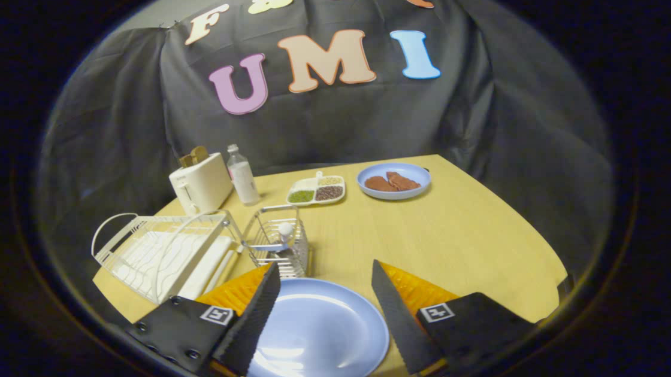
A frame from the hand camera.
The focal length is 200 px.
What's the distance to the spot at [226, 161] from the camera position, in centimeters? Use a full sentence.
The range from the camera to the spot at [226, 161] is 88.0 cm.
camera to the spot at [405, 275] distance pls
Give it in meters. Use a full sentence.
The spot at [405, 275] appears at a camera distance of 0.111 m.
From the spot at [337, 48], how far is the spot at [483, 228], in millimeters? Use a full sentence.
The Euclidean distance from the spot at [337, 48] to the spot at [483, 228] measures 849 mm.
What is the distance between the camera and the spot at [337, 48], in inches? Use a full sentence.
In camera coordinates, the spot at [337, 48] has a depth of 23.6 in.
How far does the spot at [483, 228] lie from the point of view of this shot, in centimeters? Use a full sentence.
Along the camera's viewing axis, the spot at [483, 228] is 31.0 cm out.
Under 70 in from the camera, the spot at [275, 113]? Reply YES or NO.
YES
